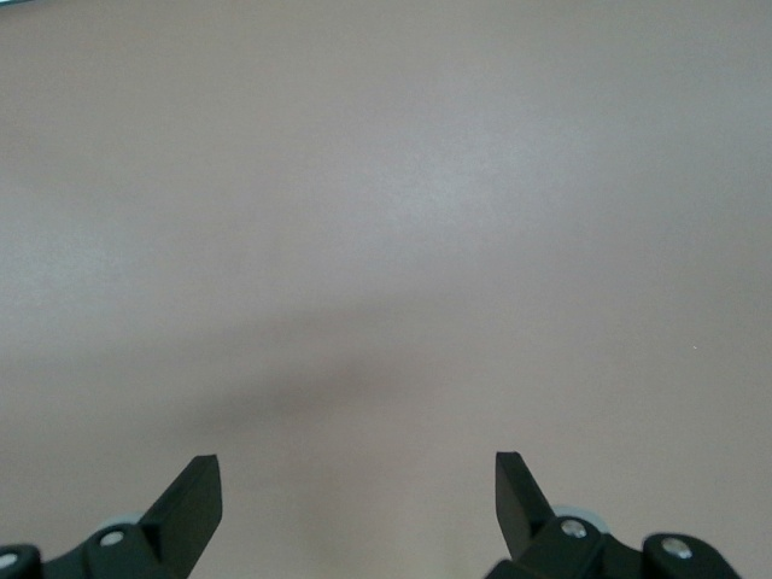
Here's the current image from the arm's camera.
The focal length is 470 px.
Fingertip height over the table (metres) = 0.457
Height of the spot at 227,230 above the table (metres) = 0.000
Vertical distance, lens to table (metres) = 0.614
